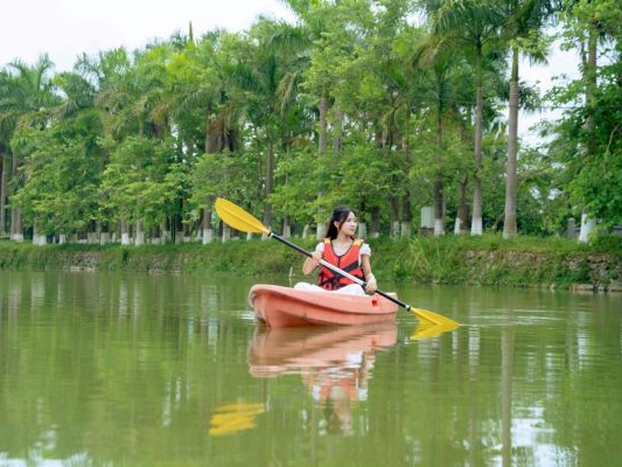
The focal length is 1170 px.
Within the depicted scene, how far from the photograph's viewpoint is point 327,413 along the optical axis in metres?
7.42

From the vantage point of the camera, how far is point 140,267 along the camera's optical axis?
179 ft

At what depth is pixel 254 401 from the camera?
798 centimetres

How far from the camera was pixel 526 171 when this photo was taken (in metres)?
46.0

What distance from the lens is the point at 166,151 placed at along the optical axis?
56961 mm

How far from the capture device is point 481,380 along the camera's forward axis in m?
9.56

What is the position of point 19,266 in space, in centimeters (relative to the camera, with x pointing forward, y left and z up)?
(6390, 1595, -182)

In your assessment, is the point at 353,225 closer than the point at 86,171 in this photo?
Yes

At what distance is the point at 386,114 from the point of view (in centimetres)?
3997

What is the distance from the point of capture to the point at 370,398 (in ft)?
26.8

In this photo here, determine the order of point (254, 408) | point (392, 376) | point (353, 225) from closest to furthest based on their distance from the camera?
1. point (254, 408)
2. point (392, 376)
3. point (353, 225)

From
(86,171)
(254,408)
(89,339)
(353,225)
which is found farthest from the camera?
(86,171)

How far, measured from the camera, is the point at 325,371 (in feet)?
32.5

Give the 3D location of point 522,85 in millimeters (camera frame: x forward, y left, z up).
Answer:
(42770, -7697, 5379)

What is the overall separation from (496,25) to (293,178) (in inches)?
488

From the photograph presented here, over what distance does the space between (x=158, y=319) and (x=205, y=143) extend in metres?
38.6

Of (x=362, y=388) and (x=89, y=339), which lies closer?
(x=362, y=388)

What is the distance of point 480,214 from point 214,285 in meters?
10.3

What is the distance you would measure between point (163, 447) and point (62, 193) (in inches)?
2364

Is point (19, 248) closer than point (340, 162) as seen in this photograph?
No

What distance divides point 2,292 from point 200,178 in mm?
25129

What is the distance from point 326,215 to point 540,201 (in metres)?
19.6

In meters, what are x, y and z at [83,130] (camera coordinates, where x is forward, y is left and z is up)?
(65.74, 12.80, 5.81)
